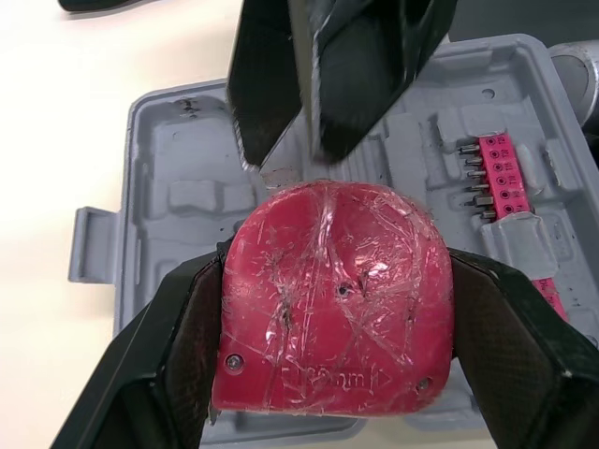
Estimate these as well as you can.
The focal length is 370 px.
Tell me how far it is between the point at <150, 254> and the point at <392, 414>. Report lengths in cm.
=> 15.6
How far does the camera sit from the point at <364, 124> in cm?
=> 6.1
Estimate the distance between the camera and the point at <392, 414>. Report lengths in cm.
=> 8.7
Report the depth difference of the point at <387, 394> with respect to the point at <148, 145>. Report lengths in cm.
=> -13.8
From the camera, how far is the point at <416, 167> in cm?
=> 19.4
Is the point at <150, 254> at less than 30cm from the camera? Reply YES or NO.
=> YES.
